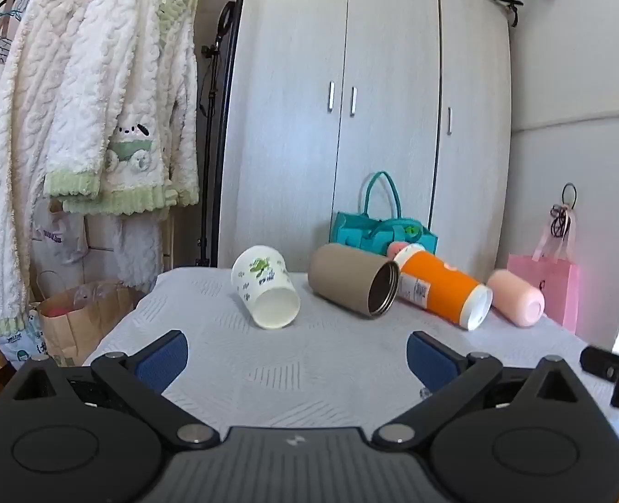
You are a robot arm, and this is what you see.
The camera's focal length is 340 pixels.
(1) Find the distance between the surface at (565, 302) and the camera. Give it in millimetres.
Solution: 756 millimetres
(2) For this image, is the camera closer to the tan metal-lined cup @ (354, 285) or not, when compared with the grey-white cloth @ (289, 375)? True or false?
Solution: false
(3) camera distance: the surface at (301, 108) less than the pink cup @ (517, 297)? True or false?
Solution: false
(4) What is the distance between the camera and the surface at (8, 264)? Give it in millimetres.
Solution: 563 millimetres
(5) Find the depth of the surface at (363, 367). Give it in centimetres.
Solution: 29.6 centimetres
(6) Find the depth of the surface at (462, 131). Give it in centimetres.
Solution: 108.1 centimetres
